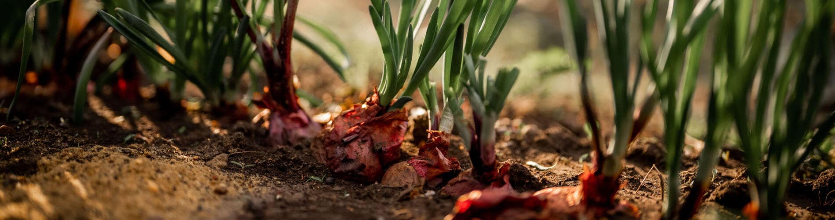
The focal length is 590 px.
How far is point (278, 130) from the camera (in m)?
0.508
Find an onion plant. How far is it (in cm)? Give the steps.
Location: (482, 131)
Edges: (475, 188), (488, 76)
Size in the image = sqrt((488 - 475)^2 + (188 - 76)^2) = 113 px
True size ≈ 7.5 cm
Distance = focal length * true size / size in the image = 590 * 7.5 / 113 = 39.2 cm
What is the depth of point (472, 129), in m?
0.404
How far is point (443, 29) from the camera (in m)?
0.425
